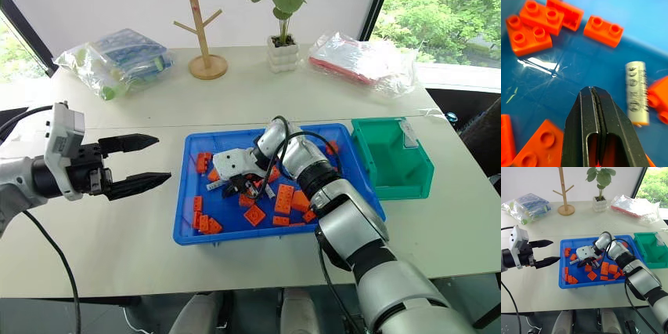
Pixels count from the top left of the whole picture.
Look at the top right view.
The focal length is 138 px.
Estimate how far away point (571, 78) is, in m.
0.121
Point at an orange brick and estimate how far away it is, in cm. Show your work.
Pixel: (667, 99)
Endpoints: (665, 76), (665, 123)
Span in pixels = 123 - 76 = 47 px
Real span ≈ 3.7 cm
Distance from the camera = focal length · real span / span in pixels = 138 · 3.7 / 47 = 10.9 cm
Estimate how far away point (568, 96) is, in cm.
11.6
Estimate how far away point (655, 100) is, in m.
0.108
